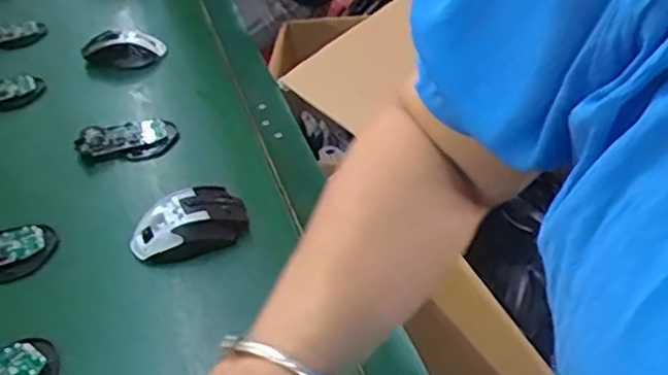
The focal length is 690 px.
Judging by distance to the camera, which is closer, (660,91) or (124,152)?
(660,91)

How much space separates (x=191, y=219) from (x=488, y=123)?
1.499ft

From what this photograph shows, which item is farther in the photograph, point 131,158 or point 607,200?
point 131,158

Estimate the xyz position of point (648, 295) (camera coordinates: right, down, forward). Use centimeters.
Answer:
(8.0, 2.7, 17.4)

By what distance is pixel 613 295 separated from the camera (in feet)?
0.617

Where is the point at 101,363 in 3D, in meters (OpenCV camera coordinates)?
(-0.197, 0.149, 0.579)

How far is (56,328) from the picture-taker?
2.006ft

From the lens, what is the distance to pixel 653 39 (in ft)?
0.585

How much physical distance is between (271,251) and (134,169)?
0.208 metres

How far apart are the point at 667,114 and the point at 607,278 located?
0.159 ft

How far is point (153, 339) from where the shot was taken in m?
0.601

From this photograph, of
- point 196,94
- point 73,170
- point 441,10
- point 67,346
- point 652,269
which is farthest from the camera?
point 196,94

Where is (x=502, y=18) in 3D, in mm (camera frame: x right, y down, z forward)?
(60, -61, 245)

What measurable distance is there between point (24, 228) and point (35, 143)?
162mm

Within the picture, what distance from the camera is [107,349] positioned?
23.23 inches

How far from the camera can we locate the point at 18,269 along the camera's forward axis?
2.208 feet

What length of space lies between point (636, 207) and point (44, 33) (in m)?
1.032

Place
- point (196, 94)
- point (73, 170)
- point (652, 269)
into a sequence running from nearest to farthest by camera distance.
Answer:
point (652, 269) → point (73, 170) → point (196, 94)

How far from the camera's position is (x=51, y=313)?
2.044 feet

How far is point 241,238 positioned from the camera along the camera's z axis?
0.683 metres

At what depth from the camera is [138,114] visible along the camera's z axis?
33.58 inches

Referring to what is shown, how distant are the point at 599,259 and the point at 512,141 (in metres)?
0.072

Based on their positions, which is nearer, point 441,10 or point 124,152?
point 441,10
